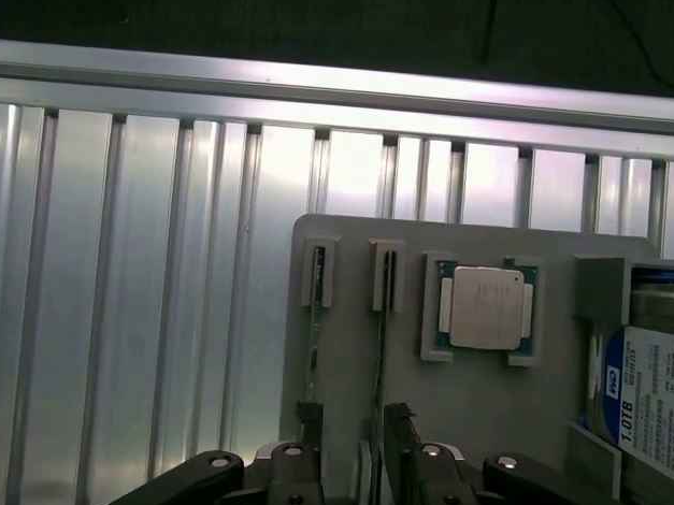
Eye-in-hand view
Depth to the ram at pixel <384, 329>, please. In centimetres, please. Approximately 22.4 centimetres
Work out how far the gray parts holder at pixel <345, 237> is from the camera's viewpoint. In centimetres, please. Approximately 23.8 centimetres
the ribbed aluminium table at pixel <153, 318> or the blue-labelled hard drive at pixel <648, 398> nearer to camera The blue-labelled hard drive
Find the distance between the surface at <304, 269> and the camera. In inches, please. Approximately 8.5 inches
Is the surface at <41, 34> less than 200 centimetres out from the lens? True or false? True
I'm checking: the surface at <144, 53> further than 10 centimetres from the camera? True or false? True
